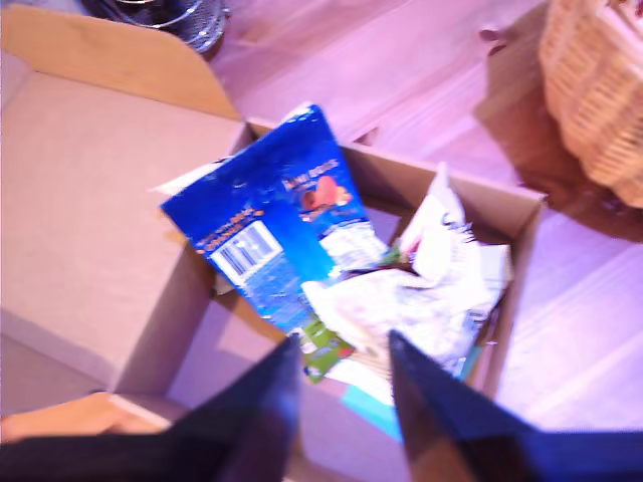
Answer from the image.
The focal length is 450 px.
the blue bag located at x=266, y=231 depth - 10.7 inches
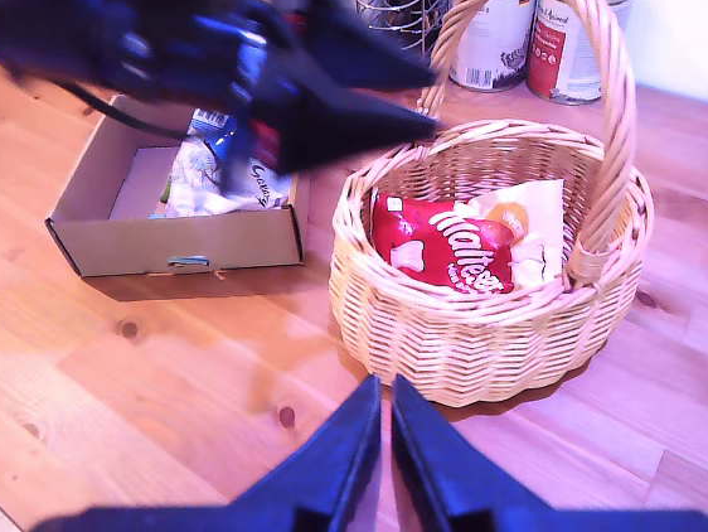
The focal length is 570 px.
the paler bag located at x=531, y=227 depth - 14.2 inches
